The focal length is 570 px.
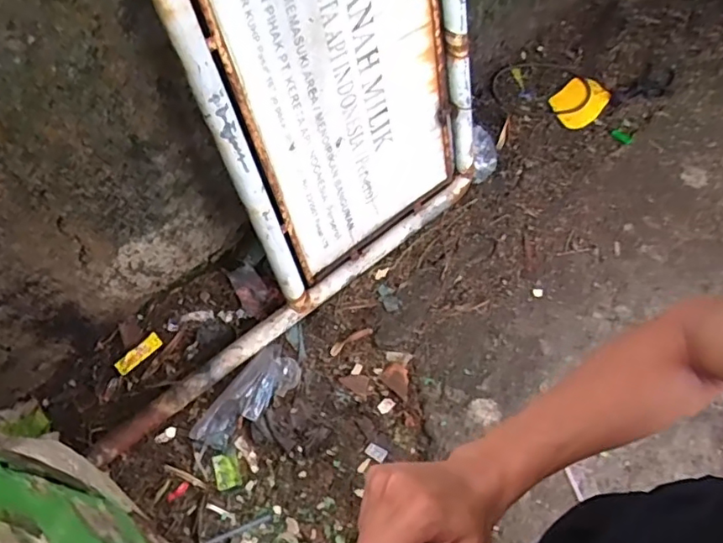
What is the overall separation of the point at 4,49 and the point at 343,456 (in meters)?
1.071

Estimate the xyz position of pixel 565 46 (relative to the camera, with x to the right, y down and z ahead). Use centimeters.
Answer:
(67.3, -74.5, 190.1)

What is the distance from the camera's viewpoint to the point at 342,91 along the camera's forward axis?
1.235 m

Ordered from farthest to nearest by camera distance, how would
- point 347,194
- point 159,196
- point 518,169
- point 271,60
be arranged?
1. point 518,169
2. point 347,194
3. point 159,196
4. point 271,60

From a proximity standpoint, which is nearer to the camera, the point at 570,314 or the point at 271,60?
the point at 271,60

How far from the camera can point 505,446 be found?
414 millimetres

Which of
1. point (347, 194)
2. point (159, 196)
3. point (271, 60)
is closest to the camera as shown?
point (271, 60)

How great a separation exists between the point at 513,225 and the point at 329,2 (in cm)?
82.9

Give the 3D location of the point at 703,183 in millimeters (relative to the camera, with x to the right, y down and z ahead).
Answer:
(983, -254, 1675)

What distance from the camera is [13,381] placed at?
132.4 cm

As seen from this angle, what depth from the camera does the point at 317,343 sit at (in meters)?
1.469

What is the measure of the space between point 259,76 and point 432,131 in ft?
1.770

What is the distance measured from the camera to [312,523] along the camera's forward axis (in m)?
1.307

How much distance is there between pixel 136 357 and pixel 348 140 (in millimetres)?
752

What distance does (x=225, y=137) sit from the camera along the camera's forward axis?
1.061 metres

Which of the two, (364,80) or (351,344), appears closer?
(364,80)

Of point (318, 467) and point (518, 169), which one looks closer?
point (318, 467)

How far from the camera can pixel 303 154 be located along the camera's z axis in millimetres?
1252

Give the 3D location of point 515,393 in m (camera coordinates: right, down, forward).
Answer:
(0.377, 0.299, 1.419)

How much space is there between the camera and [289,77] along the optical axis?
113.0 centimetres

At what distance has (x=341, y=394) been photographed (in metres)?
1.433

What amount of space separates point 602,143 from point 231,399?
1326mm

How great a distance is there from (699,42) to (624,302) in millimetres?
1028
